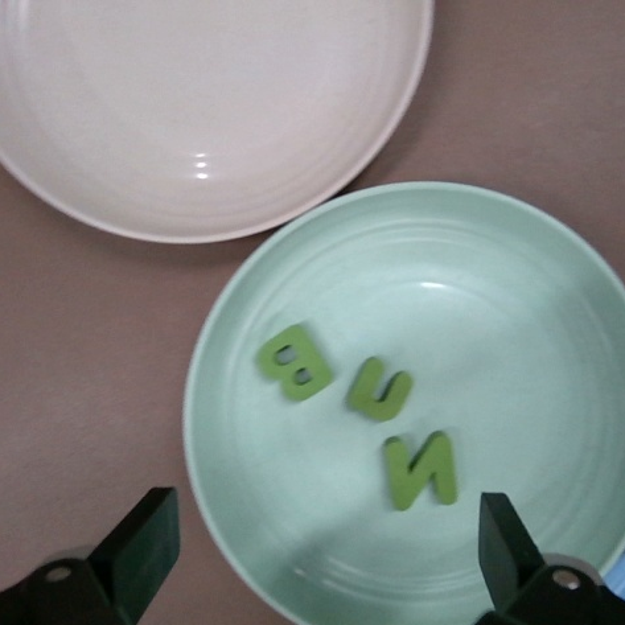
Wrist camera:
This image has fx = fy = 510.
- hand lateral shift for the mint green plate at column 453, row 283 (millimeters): right by 51
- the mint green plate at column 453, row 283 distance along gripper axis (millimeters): 70
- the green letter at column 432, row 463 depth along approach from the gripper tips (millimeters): 61
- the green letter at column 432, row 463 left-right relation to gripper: right
